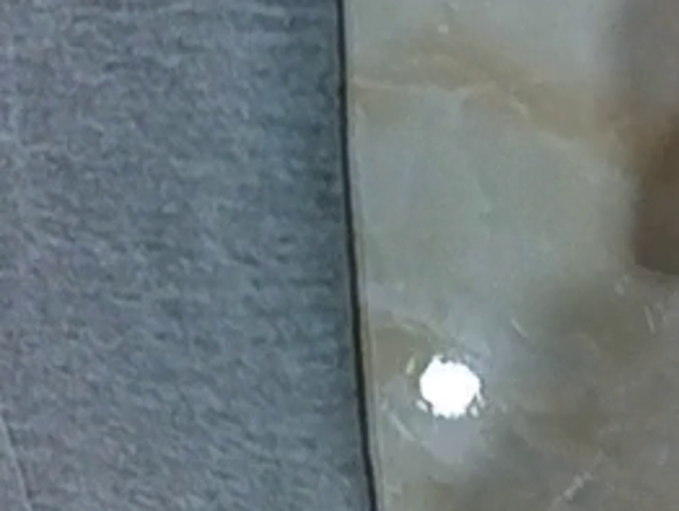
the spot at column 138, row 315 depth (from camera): 178 millimeters.
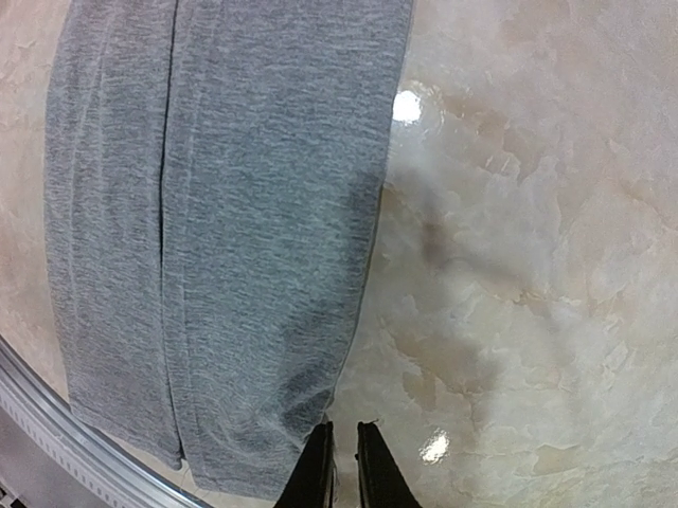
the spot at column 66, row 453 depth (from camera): 262 millimeters.
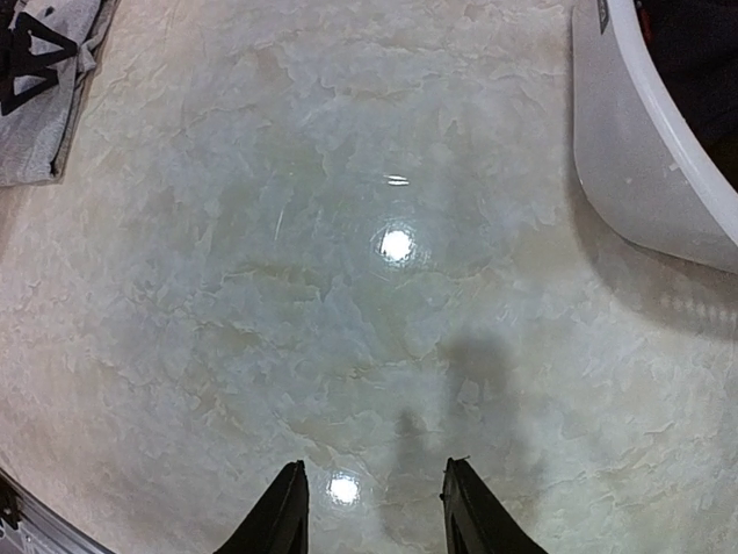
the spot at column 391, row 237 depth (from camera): 263 millimeters.
